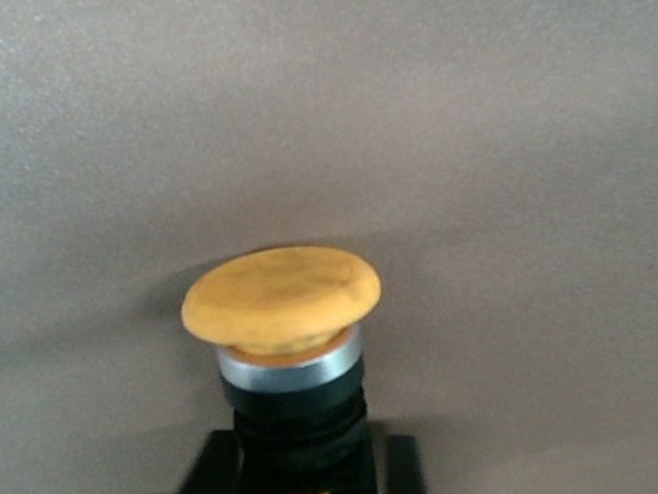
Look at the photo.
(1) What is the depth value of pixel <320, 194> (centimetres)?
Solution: 14.1
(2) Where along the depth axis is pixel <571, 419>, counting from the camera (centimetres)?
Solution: 16.0
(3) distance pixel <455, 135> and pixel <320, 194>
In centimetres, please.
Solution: 3.1
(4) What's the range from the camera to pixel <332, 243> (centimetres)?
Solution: 14.5
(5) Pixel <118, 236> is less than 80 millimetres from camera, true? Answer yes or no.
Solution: No
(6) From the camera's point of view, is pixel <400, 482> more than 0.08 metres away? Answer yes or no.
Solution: Yes
